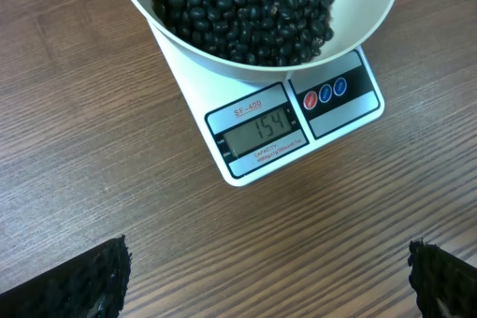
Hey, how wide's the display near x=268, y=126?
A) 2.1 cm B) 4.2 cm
A)
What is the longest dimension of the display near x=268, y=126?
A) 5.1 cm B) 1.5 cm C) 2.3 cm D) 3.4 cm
A)
